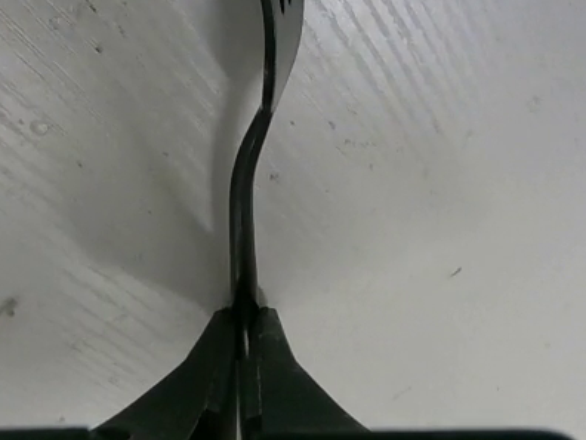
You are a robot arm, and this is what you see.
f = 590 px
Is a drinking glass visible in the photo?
No, there is no drinking glass visible in the photo.

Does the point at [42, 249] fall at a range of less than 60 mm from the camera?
no

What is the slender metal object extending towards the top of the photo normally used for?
Eating food

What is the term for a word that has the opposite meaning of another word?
A word with the opposite meaning of another word is called an antonym.

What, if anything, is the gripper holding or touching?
The gripper is holding a metal fork by its handle.

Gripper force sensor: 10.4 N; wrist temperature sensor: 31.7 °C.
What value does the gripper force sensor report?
The gripper force sensor reports 10.4 N.

